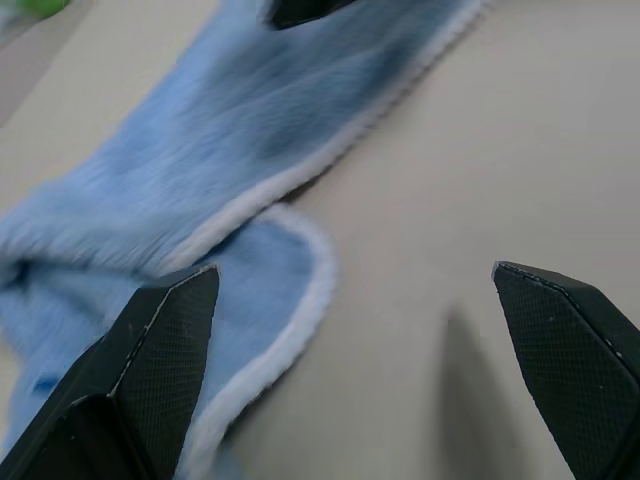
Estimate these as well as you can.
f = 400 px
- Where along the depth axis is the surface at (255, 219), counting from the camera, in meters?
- 0.155 m
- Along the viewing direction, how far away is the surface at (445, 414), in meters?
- 0.105 m
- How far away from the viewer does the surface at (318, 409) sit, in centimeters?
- 11.6 cm
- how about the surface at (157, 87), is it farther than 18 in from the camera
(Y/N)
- N
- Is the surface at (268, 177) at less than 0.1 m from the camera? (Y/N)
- N
